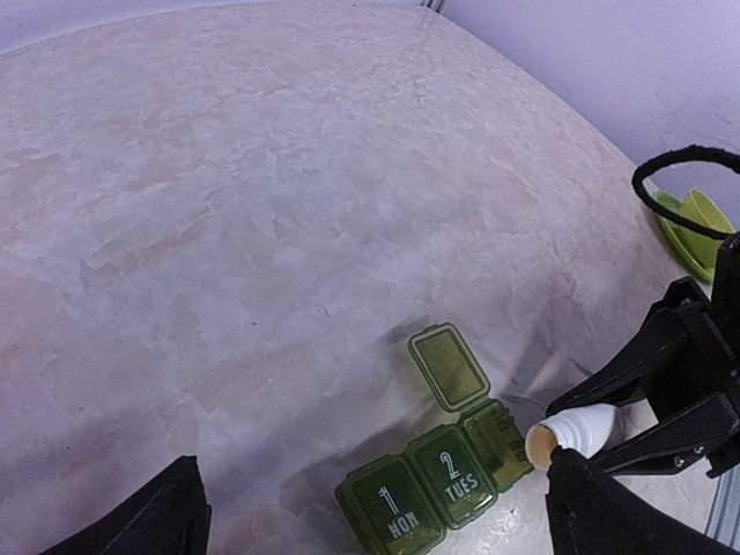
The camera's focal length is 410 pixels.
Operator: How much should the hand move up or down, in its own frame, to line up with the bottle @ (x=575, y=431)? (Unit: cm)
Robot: Shift 3.8 cm down.
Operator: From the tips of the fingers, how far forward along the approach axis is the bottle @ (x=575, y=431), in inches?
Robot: 1.7 in or so.
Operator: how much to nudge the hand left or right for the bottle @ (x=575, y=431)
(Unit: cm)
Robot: Probably 8.5 cm right.
